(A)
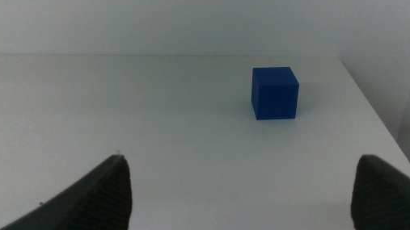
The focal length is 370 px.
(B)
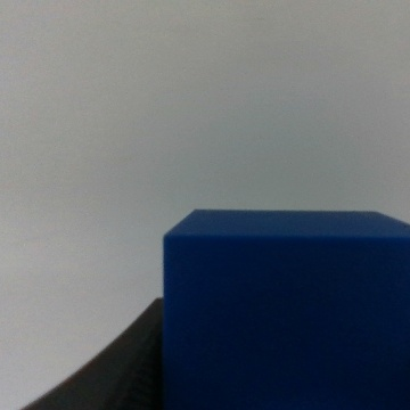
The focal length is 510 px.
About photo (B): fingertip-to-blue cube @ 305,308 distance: 1 cm
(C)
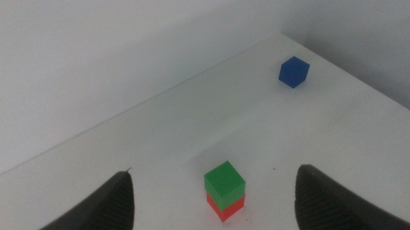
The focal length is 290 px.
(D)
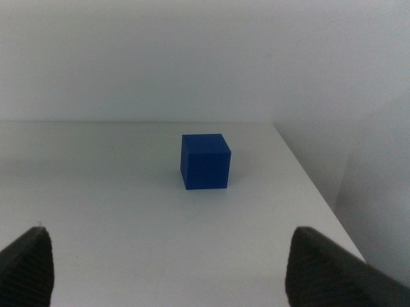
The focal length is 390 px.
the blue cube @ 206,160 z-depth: 45 cm
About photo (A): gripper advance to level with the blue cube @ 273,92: 32 cm
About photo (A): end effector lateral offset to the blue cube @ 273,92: 5 cm to the right
